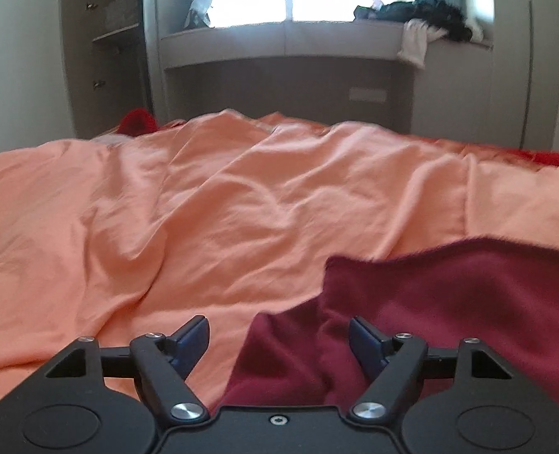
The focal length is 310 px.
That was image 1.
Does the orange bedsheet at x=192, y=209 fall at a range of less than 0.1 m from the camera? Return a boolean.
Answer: False
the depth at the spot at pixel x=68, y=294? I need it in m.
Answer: Approximately 0.24 m
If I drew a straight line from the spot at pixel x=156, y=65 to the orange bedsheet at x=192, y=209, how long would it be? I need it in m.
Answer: Approximately 1.52 m
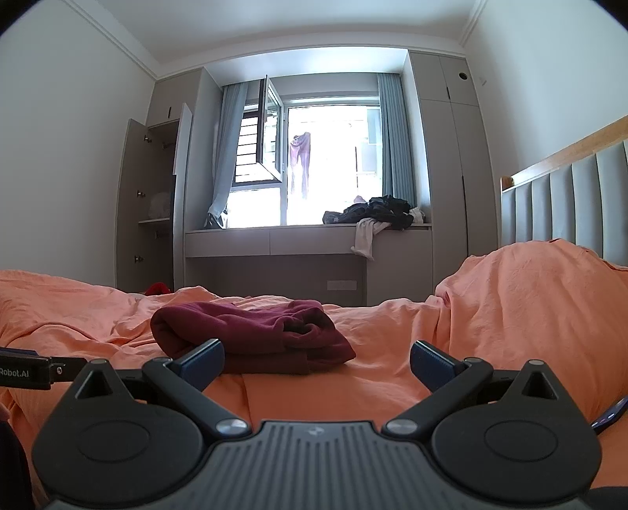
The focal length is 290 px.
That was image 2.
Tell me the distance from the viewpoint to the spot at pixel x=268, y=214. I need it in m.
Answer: Approximately 2.75 m
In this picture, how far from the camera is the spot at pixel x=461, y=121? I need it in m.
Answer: Approximately 1.86 m
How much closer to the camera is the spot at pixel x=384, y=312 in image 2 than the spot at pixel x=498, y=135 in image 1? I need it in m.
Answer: 0.86 m
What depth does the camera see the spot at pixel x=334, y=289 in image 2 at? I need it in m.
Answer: Approximately 2.56 m
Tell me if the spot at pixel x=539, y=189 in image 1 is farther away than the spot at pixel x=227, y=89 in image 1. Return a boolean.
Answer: False
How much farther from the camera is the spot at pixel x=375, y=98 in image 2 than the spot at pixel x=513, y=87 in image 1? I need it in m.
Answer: 1.20 m
